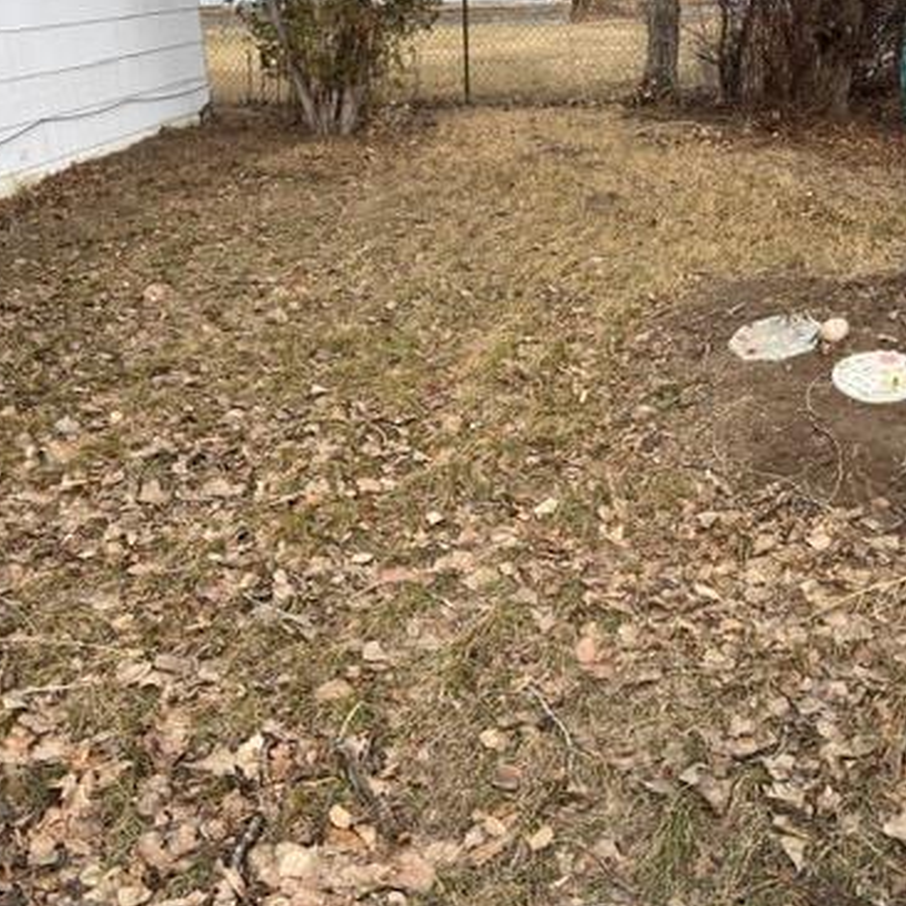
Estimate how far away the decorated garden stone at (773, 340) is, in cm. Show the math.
Edge pixels: (728, 341), (820, 335)
True size ≈ 34.8 cm
Apparent size = √((820 - 728)² + (341 - 335)²) = 92 px
Focal length ≈ 1130 px
Distance = focal length × true size / apparent size = 1130 × 34.8 / 92 = 427.4 cm
